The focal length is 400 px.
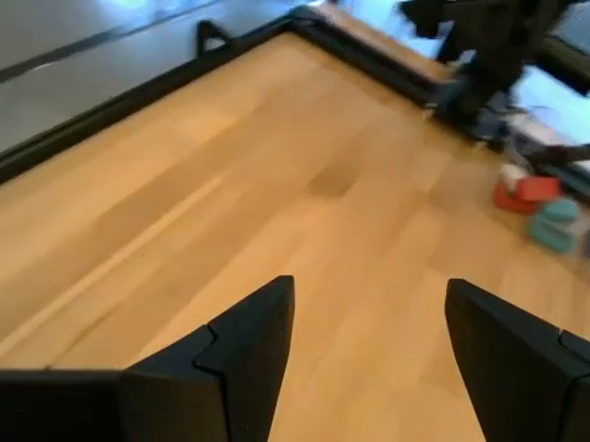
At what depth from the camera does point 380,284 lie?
459mm

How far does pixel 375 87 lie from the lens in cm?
70.2

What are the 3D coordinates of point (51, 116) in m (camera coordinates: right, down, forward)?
(-0.953, -0.412, 1.647)

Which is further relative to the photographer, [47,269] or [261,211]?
[261,211]

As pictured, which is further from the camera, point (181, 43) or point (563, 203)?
point (181, 43)

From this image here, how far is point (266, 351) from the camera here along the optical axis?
7.9cm

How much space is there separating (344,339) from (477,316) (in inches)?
13.60

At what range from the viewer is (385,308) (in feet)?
1.45

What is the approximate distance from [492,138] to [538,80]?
322 mm

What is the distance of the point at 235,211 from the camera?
0.48 m

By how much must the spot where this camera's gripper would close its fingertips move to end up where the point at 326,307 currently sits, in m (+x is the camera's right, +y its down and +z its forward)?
(0.014, 0.074, 0.322)

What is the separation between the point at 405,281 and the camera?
46.8 cm

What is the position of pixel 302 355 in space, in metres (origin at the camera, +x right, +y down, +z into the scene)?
(0.008, 0.133, 0.393)

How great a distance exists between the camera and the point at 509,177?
58.7 centimetres

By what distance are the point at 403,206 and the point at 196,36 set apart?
1.444 feet

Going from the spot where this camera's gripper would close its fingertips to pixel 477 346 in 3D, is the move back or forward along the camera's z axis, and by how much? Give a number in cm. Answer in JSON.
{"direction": "back", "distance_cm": 2.6}

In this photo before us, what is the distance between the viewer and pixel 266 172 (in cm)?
53.0

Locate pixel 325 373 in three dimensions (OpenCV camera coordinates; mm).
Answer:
(30, 150, 386)

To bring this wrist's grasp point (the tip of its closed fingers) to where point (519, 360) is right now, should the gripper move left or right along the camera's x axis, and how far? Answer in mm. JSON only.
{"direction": "right", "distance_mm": 19}

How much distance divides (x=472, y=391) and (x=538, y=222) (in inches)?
22.39

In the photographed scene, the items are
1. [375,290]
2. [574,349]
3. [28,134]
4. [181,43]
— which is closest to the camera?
[574,349]

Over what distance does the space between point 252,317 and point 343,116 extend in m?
0.59

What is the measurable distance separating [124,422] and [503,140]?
73.5 cm

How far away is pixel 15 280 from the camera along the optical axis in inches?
15.36

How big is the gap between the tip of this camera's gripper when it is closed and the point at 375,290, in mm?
358

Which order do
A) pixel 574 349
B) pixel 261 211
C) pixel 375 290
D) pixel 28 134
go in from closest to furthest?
pixel 574 349 → pixel 375 290 → pixel 261 211 → pixel 28 134

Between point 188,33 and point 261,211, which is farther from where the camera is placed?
point 188,33
